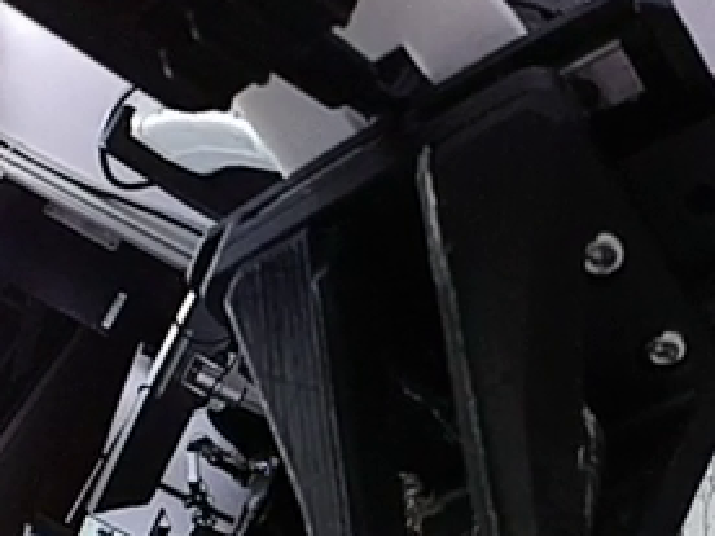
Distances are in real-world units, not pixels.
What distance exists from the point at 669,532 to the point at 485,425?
38 millimetres

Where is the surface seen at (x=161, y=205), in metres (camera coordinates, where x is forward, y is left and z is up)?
(0.990, 0.222, 0.072)

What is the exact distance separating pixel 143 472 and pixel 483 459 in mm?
1161

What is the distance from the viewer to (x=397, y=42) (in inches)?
5.70

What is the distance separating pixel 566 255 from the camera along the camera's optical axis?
0.11 m

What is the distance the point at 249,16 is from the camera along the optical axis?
115 millimetres

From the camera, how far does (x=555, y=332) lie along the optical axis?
0.351 feet

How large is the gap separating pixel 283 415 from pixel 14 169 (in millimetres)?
990

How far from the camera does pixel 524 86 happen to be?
124 millimetres

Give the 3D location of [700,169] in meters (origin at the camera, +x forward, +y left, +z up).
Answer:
(0.137, -0.056, 0.017)

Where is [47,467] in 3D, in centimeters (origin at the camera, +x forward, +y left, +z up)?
(473.6, 177.7, -108.3)

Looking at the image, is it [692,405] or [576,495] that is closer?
[576,495]

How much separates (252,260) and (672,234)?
7.1 centimetres

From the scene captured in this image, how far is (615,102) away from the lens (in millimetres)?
138

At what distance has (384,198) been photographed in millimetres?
133

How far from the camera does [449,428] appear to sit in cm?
12.1

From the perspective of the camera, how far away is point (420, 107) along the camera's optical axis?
0.482ft

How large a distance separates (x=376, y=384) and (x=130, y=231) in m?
0.94

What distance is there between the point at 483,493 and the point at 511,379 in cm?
1.4
